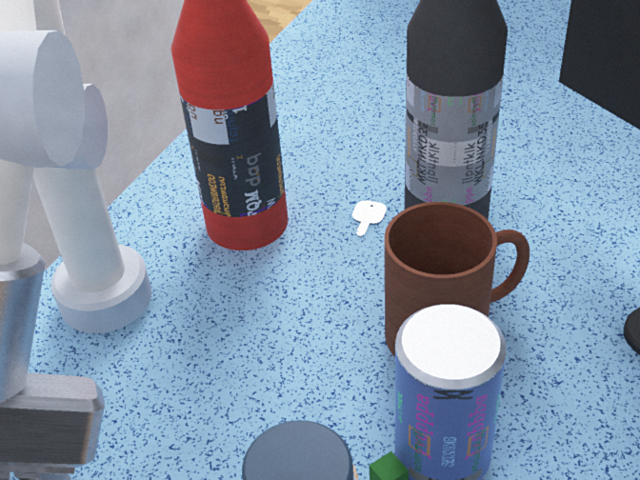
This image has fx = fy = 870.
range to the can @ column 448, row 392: 20 in
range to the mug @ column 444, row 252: 27 in
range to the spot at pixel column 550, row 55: 38 in
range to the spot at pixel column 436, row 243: 26 in
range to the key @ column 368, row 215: 31 in
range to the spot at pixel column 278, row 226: 30 in
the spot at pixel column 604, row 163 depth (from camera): 33 in
